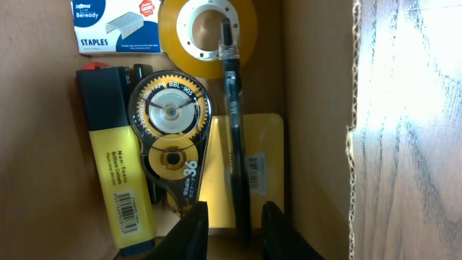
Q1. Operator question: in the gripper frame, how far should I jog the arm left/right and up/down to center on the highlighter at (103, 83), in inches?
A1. left: 2.8 in, up: 1.5 in

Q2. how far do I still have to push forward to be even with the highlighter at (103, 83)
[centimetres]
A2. 5.6 cm

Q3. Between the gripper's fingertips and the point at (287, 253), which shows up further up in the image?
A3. the gripper's fingertips

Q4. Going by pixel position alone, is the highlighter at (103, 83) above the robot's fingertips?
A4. yes

